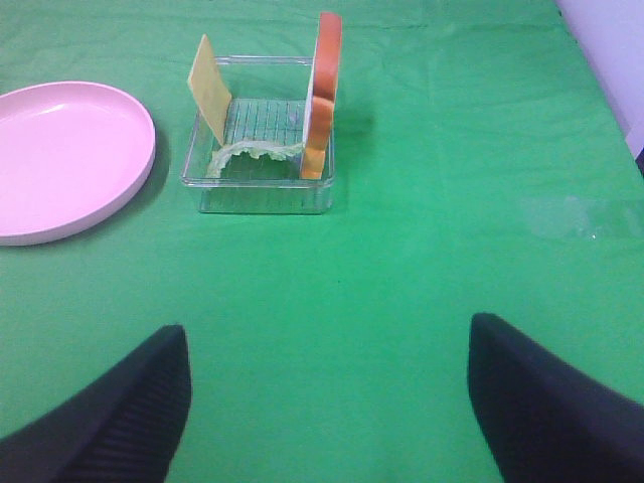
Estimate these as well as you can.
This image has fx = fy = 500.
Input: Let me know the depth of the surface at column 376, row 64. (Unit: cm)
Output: About 62.0 centimetres
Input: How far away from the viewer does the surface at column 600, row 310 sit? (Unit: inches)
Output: About 15.8 inches
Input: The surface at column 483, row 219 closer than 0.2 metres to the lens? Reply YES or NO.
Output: NO
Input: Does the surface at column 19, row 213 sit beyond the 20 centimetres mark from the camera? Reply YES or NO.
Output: YES
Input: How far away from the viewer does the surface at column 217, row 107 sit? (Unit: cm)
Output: About 52.9 centimetres
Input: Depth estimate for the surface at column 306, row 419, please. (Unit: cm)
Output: About 34.3 centimetres
